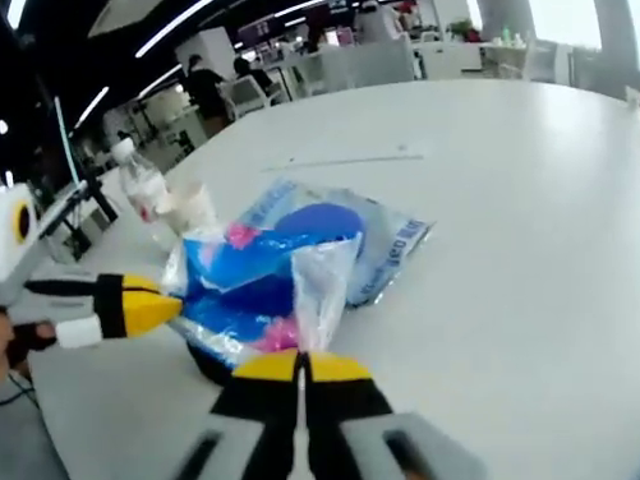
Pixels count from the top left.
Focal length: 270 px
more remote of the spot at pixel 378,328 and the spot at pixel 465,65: the spot at pixel 465,65
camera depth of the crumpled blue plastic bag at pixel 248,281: 15.4 cm
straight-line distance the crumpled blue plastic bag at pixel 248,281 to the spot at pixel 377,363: 10.3 cm
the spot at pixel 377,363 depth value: 16.9 cm
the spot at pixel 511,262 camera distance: 18.9 cm
